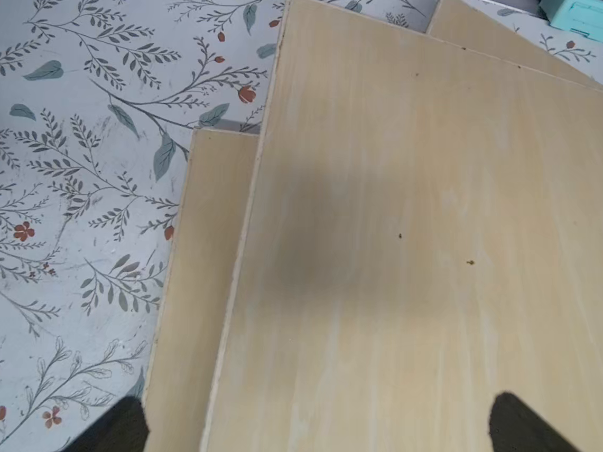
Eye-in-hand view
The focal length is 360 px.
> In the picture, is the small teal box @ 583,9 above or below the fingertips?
above
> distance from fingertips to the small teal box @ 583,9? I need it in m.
0.43
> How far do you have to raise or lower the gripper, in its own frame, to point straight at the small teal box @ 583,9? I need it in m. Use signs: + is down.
-0.10
